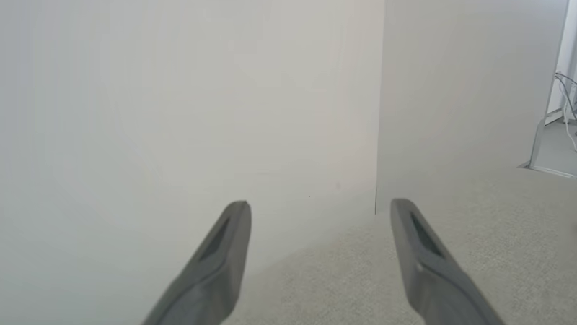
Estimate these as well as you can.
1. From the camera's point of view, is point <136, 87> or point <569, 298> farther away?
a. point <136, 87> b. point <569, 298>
a
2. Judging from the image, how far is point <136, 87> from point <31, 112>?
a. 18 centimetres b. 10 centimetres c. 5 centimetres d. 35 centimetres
b
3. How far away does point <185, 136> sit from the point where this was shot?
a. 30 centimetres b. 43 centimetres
b
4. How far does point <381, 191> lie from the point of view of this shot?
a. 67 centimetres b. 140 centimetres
a
